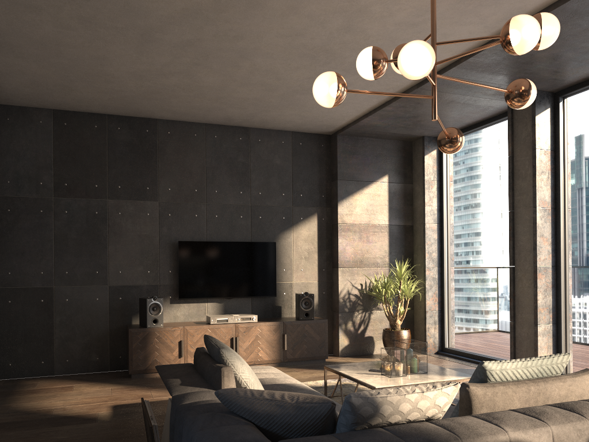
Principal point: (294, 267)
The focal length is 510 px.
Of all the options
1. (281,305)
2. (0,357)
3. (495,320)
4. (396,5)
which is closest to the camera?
(396,5)

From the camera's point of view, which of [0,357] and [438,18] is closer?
[438,18]

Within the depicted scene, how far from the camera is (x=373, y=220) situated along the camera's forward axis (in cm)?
707

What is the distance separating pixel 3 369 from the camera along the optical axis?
18.5 feet

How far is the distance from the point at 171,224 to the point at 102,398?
234 centimetres

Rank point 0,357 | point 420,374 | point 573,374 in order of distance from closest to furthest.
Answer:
1. point 573,374
2. point 420,374
3. point 0,357

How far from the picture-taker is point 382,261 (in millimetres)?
7117

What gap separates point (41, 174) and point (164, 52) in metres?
2.40

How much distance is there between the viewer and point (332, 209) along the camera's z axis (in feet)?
23.1

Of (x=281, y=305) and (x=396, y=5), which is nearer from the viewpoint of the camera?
(x=396, y=5)

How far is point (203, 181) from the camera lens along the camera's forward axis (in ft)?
21.1

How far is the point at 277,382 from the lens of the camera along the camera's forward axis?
3.70 m

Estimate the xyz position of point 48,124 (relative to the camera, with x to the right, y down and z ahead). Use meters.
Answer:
(-2.81, -1.64, 5.80)

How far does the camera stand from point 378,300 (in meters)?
7.09

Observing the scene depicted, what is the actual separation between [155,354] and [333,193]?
318 centimetres

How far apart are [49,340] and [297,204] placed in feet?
11.4

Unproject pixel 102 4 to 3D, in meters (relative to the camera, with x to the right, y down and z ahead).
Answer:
(-1.34, -1.83, 3.55)

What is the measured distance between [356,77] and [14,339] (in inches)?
183

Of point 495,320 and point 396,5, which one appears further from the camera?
point 495,320

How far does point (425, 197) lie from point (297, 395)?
17.9 feet

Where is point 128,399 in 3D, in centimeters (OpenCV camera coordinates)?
(-155, 123, 473)

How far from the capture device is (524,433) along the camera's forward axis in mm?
1945

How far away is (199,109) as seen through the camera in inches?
232
